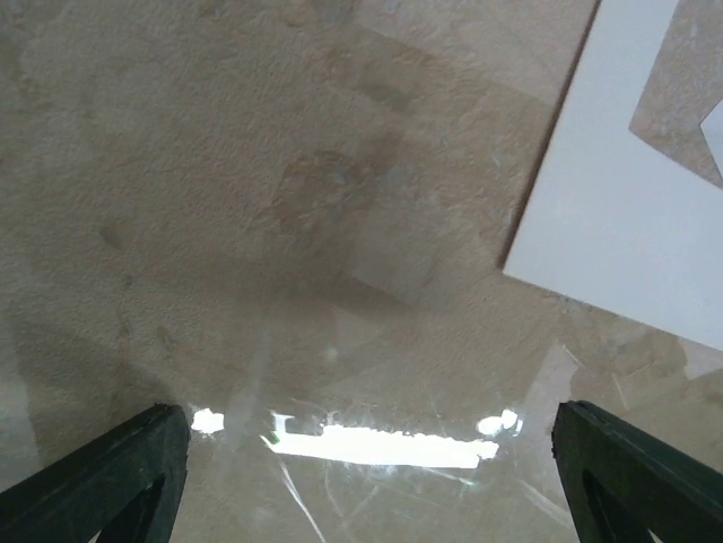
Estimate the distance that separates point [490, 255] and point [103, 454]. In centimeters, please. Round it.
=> Estimated: 10 centimetres.
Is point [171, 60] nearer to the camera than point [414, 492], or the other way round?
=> Point [171, 60] is nearer the lens.
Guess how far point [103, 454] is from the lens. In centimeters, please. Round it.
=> Looks like 7 centimetres.
